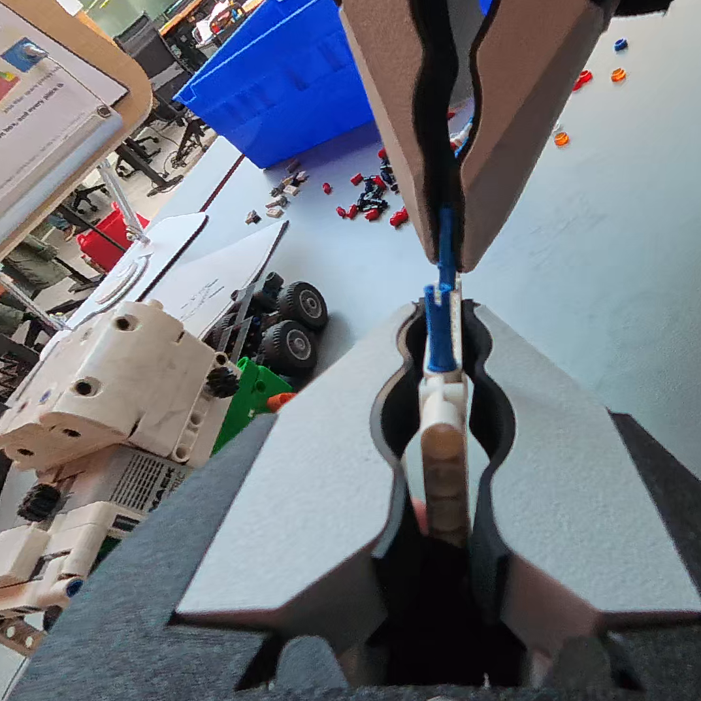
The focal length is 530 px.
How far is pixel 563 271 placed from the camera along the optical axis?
0.729 ft

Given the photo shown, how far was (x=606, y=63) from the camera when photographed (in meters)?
0.303

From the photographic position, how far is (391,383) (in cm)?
10.2

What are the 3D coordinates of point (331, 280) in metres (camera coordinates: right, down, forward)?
(-0.006, -0.046, 0.359)

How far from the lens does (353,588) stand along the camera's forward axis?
0.222 feet

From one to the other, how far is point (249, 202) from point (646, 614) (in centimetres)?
57.2

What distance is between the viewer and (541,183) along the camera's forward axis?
0.894 ft

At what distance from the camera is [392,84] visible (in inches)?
4.97

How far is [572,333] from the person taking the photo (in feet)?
0.652

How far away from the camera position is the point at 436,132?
0.132 meters

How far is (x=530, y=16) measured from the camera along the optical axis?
10.6 cm

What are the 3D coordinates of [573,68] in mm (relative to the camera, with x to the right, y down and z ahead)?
(49, -61, 108)

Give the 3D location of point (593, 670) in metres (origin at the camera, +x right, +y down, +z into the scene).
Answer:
(0.027, 0.035, 0.052)
